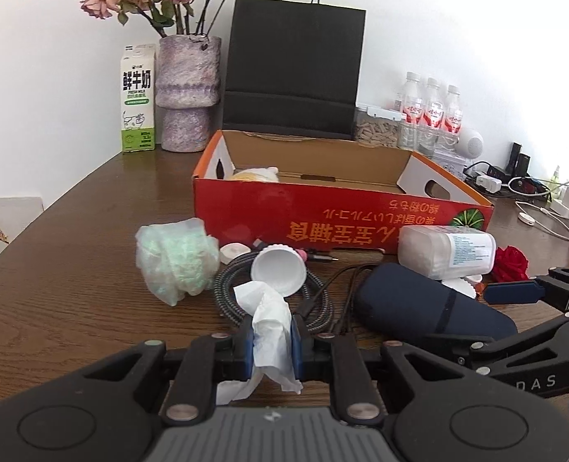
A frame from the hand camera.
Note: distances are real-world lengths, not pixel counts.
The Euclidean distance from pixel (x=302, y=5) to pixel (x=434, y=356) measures 24.4 inches.
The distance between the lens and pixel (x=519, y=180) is 27.9 inches.
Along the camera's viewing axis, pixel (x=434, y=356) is 3.2 inches out.
